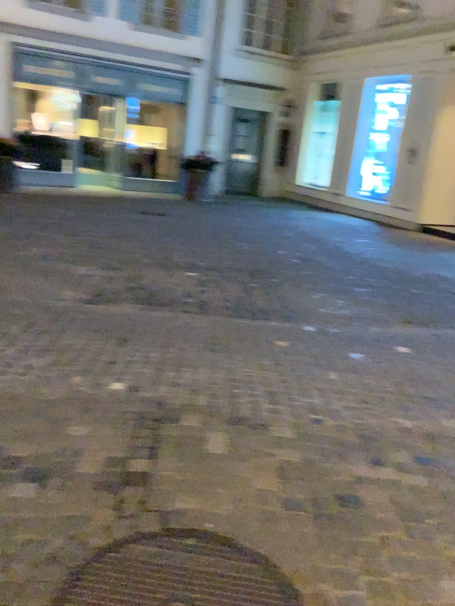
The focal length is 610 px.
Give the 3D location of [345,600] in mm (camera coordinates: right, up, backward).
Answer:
(361, -912, -1871)

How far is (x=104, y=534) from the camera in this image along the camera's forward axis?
2087 mm

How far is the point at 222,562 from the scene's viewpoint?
1.99 metres

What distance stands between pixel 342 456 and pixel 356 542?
58cm

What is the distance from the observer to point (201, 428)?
9.37ft

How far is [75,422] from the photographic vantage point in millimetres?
2792

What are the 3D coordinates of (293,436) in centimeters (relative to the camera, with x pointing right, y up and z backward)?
(31, -63, -284)

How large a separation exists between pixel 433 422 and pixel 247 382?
1.01 metres

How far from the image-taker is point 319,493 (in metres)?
2.41

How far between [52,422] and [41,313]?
1.71 metres

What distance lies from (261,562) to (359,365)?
2.04 metres

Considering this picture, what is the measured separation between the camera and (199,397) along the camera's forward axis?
3.19m

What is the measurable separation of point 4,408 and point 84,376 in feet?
1.77

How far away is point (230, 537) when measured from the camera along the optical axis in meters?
2.12

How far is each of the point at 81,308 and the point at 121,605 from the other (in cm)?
301

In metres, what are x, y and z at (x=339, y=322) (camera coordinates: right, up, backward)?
(0.89, -0.16, -4.83)

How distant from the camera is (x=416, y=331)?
188 inches

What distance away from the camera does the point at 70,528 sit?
6.88ft
